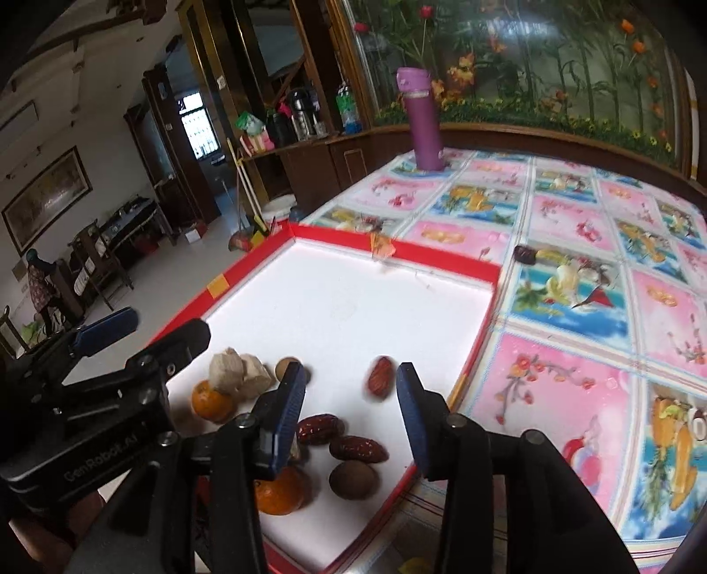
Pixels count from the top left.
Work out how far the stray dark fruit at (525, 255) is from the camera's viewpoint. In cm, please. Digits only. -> 22.8
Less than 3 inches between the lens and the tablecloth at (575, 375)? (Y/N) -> N
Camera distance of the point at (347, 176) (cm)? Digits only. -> 145.8
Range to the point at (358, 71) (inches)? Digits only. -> 42.2
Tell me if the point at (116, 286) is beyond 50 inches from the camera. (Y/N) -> Y
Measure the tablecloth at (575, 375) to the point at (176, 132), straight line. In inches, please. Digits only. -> 154.9
